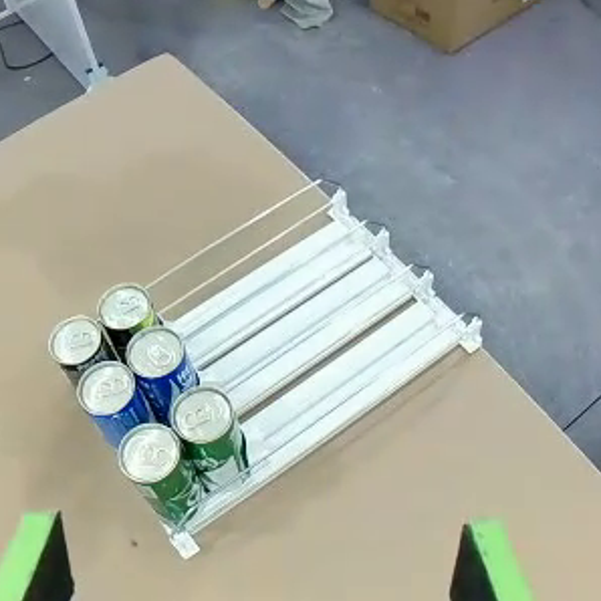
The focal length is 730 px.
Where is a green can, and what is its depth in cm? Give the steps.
Position in the image: (202, 416)
Endpoints: (183, 446), (236, 423)
Size in the image = √((236 − 183)² + (446 − 423)²) = 58 px
True size ≈ 4.9 cm
Distance = focal length × true size / size in the image = 730 × 4.9 / 58 = 61.7 cm
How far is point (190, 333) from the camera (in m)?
0.791
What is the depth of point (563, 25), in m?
2.332
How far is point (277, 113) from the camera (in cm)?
220.6
